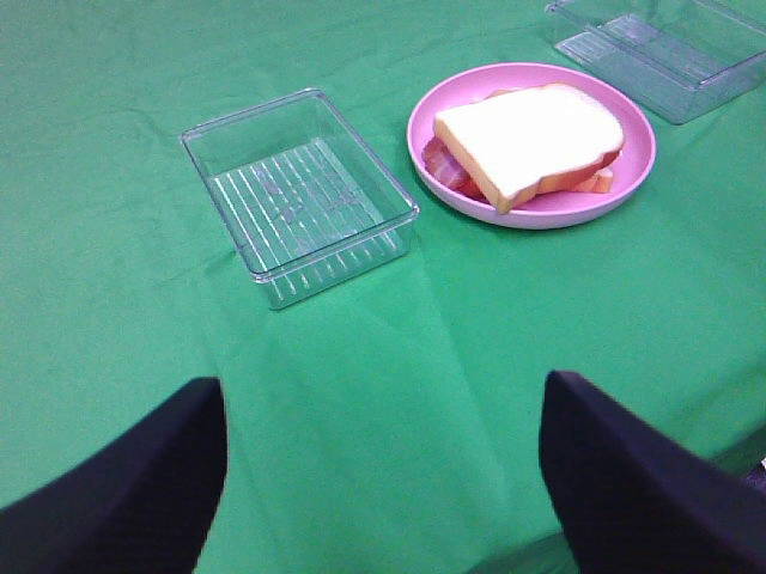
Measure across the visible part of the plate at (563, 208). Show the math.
True size: about 20.7 cm
Edge pixels: (408, 145), (655, 145)
Size in the image = 655 - 408 = 247 px
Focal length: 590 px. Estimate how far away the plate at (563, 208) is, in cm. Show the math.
Distance = focal length * true size / size in the image = 590 * 20.7 / 247 = 49.4 cm
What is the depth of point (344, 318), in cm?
43.3
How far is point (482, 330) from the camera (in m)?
0.421
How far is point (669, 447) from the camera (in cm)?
8.8
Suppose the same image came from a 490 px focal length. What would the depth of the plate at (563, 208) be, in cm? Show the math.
Distance = focal length * true size / size in the image = 490 * 20.7 / 247 = 41.1 cm
